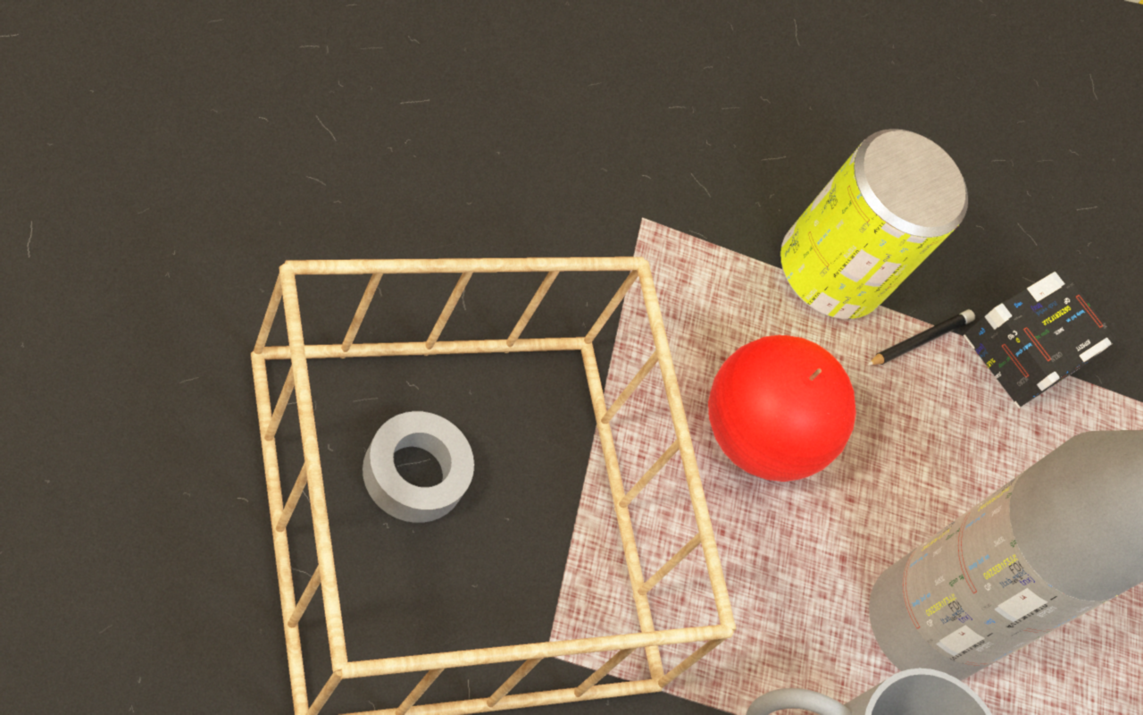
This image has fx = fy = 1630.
Query: I'm trying to figure out if the can at x=873, y=223 or point x=1027, y=579 is closer to the camera. Which?
Result: Point x=1027, y=579
Query: Compute the depth of the box at x=1039, y=337 in camera coordinates. Measure in cm.
Result: 101.9 centimetres
Query: how far the box at x=1039, y=337 from the can at x=873, y=223
Measure in cm.
Result: 15.7 centimetres
Query: Nearer to camera: point x=630, y=571, or point x=867, y=326?
Result: Point x=630, y=571
Query: closer to camera: point x=262, y=393 or the pen at x=922, y=338?
Result: Point x=262, y=393
Query: Give me the direct distance from point x=1027, y=579 to the pen at x=922, y=338. Measure in cm.
Result: 25.4 centimetres
Query: What is the depth value of point x=984, y=143? Measure in cm.
Result: 113.9 centimetres
